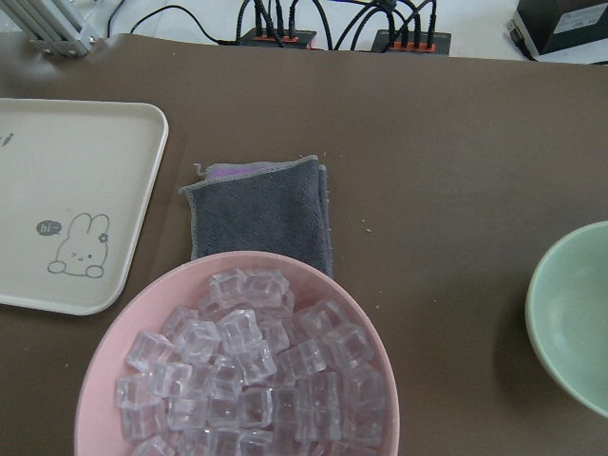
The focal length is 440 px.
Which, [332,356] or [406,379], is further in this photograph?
[406,379]

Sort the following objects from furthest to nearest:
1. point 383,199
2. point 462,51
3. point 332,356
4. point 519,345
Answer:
point 462,51, point 383,199, point 519,345, point 332,356

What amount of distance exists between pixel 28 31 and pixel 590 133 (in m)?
0.585

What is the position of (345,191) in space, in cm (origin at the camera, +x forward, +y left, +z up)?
(40.3, -3.7, 3.2)

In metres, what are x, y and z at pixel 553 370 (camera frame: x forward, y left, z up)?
(0.276, -0.156, -0.090)

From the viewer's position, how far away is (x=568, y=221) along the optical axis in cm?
36.2

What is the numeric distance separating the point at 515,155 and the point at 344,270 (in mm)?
183

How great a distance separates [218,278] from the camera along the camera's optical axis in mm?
310

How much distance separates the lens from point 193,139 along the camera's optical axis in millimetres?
449

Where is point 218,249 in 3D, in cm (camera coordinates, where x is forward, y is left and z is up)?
(39.2, 7.7, -2.0)

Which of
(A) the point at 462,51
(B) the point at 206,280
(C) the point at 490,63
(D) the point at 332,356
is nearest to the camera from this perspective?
(D) the point at 332,356

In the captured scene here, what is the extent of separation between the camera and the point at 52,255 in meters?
0.427

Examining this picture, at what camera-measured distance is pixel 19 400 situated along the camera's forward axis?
38.5cm

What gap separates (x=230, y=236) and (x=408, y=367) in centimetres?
18.7

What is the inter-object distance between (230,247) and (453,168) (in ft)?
0.694

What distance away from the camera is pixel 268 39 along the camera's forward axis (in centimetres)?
56.8

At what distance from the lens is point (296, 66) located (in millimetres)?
459

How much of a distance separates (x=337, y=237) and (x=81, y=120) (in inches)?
12.34

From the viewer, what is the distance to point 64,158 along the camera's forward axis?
1.526 ft

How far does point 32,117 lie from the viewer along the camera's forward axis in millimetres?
492

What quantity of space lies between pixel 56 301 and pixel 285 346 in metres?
0.240

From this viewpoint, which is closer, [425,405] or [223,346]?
[223,346]

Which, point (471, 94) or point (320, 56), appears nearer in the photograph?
point (471, 94)
